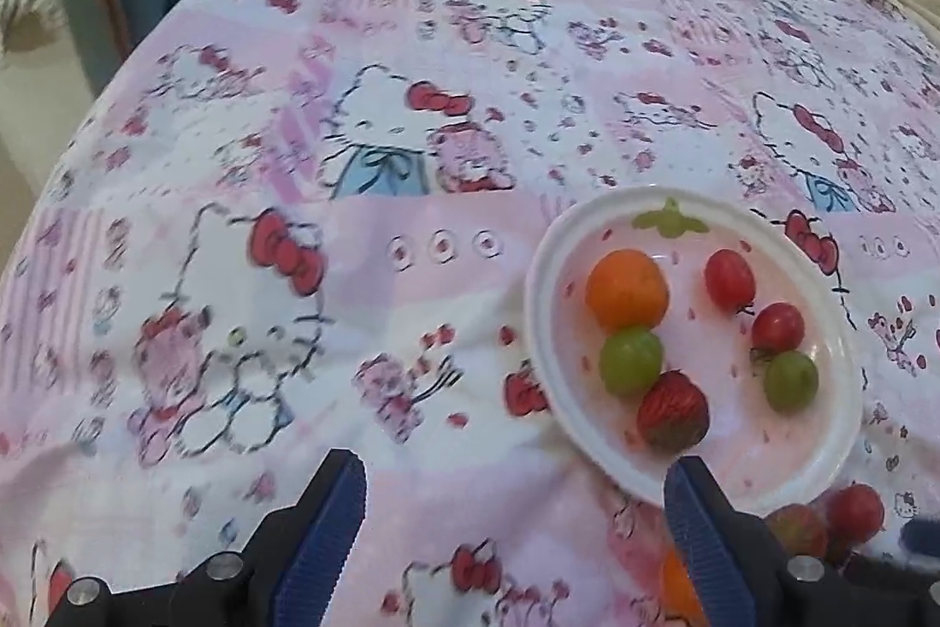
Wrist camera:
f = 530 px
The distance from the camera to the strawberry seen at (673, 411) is 22 centimetres.
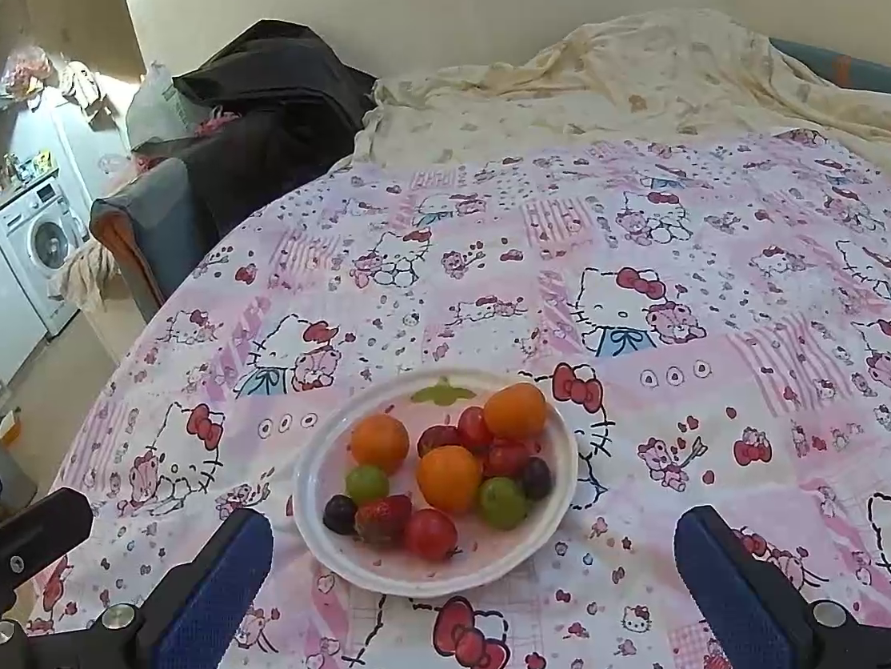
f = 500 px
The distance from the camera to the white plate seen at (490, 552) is 29 centimetres.
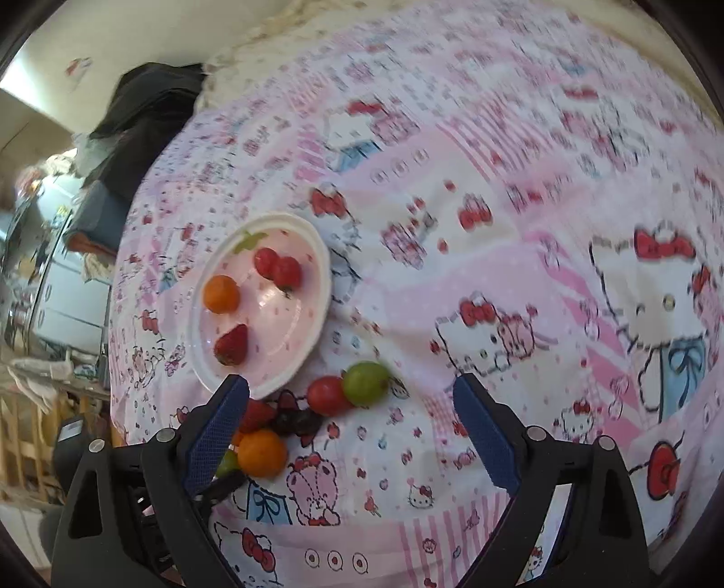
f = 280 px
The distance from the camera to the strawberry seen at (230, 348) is 25 centimetres.
